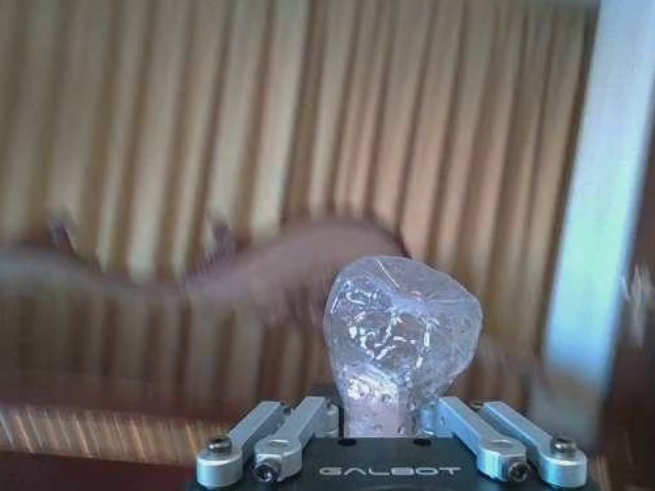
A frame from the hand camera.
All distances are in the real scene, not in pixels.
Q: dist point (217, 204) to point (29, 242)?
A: 2.8 feet
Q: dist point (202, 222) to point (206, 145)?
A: 1.2 feet
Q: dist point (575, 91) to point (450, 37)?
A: 2.5 feet
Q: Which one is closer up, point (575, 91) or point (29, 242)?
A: Point (29, 242)
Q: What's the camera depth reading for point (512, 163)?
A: 9.1 feet
